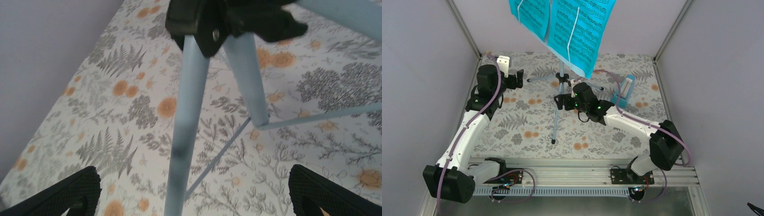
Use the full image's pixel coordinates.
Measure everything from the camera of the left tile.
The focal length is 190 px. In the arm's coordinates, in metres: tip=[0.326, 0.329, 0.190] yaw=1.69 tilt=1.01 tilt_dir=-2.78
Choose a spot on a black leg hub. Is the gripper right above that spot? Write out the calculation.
Black leg hub: at (217, 20)
Going straight down, the gripper lands at: (250, 202)
Error right in the picture ≈ 0.027 m (measured parallel to the ground, though from here the point appears left of the landing spot)
Error up in the picture ≈ 0.051 m
Picture right, in the arm's axes = (cos(yaw), sin(yaw)) = (cos(1.69), sin(1.69)) = (-0.119, 0.993)
Picture up, in the arm's axes = (-sin(yaw), cos(yaw)) = (-0.993, -0.119)
Move = error right · picture right + error up · picture up = 0.027 · (-0.119, 0.993) + 0.051 · (-0.993, -0.119) = (-0.054, 0.021) m
Goal = tip + move = (0.326, 0.329) + (-0.054, 0.021) = (0.272, 0.350) m
Length of the move = √((-0.054)² + 0.021²) = 0.058 m
Lined up (within 0.02 m)? 0.058 ≥ 0.02, so no
